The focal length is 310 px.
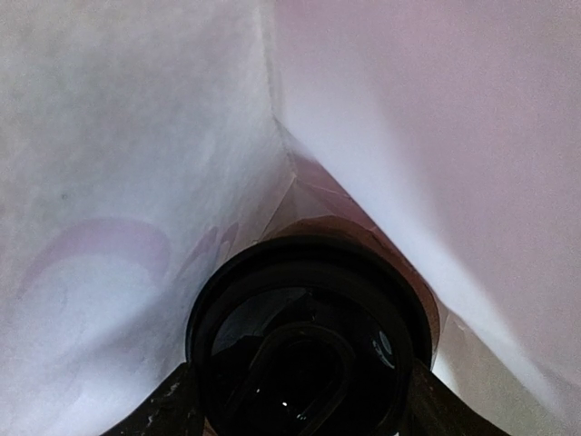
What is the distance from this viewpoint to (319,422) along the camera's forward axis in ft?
0.257

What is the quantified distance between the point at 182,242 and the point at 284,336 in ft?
0.138

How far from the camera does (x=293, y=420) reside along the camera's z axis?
3.16 inches

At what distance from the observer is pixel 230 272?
90 mm

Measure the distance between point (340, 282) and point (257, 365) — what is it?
0.113ft

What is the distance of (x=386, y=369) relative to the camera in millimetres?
81

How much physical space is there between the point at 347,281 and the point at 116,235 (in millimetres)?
63

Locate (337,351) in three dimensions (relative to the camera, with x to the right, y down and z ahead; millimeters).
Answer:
(12, 38, 80)

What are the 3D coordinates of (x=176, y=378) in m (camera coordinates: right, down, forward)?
(-0.036, 0.049, 0.080)

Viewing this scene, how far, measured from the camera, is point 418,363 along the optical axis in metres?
0.083

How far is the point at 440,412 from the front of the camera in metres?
0.062

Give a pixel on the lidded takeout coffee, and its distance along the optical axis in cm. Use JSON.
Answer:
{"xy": [309, 337], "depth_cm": 8.1}

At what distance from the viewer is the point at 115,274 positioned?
0.075 meters

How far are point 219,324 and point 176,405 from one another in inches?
1.13

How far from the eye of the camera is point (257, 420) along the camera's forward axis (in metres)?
0.081
